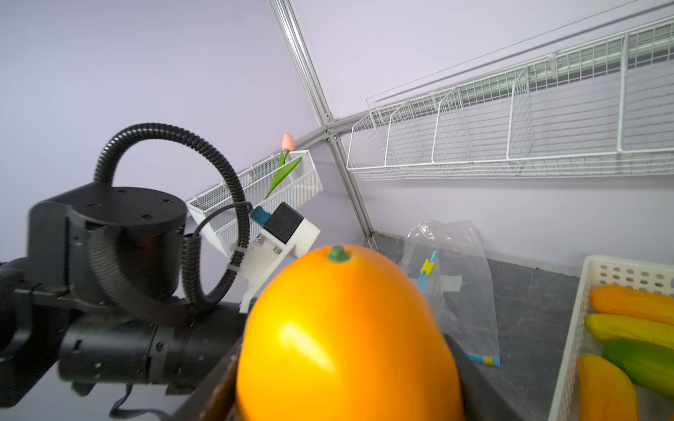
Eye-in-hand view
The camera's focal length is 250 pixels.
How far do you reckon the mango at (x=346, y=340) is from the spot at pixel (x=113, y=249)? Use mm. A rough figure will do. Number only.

144

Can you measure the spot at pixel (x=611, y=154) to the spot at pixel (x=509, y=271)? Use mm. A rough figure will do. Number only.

363

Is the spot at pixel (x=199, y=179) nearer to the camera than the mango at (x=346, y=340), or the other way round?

mango at (x=346, y=340)

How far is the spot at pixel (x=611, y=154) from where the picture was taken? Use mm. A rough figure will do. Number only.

261

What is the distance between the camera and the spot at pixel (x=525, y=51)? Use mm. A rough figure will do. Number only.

392

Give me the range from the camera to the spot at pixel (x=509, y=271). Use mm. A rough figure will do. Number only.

559

